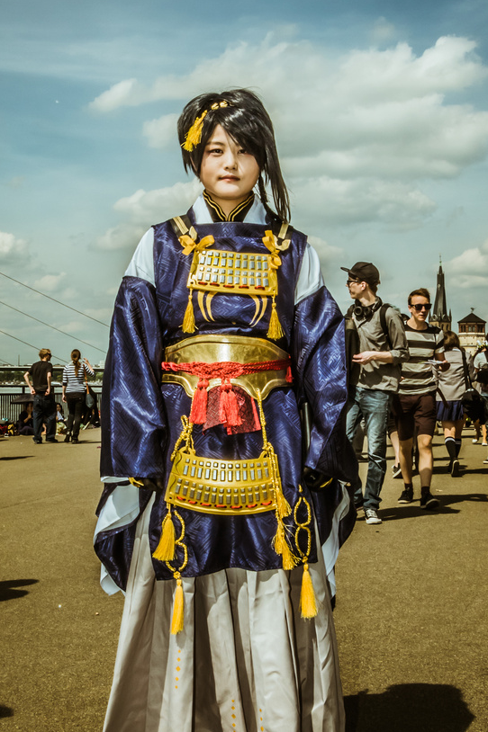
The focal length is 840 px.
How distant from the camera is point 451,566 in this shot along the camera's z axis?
18.8 feet

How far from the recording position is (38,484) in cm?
1035

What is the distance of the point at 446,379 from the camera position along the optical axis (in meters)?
11.2

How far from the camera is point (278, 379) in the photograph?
2834mm

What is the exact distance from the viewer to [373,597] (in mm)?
4976

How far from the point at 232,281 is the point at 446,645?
7.77ft

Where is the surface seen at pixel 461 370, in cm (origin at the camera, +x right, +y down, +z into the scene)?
(287, 5, 1116)

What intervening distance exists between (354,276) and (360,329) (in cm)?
48

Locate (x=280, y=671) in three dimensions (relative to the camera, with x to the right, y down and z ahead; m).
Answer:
(0.11, 0.96, 2.64)

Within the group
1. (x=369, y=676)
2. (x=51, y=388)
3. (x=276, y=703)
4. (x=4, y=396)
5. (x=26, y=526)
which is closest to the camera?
(x=276, y=703)

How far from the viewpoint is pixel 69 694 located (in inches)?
138

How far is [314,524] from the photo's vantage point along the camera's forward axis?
2779 millimetres

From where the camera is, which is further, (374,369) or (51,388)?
(51,388)

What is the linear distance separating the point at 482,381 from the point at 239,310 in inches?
446

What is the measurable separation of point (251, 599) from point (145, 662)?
0.44 metres

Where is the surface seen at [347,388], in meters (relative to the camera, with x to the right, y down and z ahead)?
(0.35, 0.07, 2.83)

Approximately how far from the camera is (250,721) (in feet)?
9.11

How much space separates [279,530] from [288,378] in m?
0.52

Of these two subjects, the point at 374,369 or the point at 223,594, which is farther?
the point at 374,369

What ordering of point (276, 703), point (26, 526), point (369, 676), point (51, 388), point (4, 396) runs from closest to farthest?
point (276, 703)
point (369, 676)
point (26, 526)
point (51, 388)
point (4, 396)

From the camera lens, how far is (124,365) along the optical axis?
9.22 ft

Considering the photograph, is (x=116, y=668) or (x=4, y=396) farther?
(x=4, y=396)

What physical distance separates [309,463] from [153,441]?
517 mm
